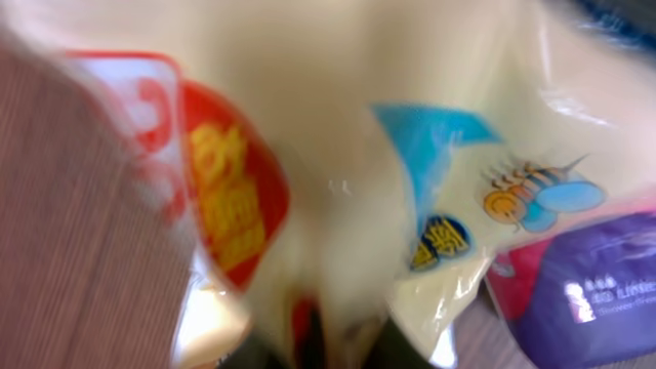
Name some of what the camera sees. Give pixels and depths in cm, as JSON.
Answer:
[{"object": "purple packet", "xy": [584, 298], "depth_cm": 13.0}, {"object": "blurred cream packet", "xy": [338, 154], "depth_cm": 20.1}]

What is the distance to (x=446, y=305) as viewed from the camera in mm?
177

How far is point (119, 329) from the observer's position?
9.06 inches

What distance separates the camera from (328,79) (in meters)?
0.21

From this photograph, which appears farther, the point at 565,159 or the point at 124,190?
the point at 124,190

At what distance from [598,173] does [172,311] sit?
26.9 centimetres

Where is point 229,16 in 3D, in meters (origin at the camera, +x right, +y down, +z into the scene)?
(-0.062, -0.107, 0.213)

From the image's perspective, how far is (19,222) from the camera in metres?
0.24

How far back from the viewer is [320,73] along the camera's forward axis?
207mm

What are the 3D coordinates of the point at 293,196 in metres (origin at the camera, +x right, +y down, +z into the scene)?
(-0.019, 0.008, 0.205)

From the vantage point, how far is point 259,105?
0.21 metres

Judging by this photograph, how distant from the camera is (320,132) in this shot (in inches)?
8.09

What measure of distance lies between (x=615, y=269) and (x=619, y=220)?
1.9 cm

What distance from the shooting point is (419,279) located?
170 mm

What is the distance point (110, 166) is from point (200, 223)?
0.254 feet

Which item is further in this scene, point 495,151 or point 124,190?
point 124,190

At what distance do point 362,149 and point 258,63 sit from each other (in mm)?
87

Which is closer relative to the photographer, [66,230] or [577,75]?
[577,75]
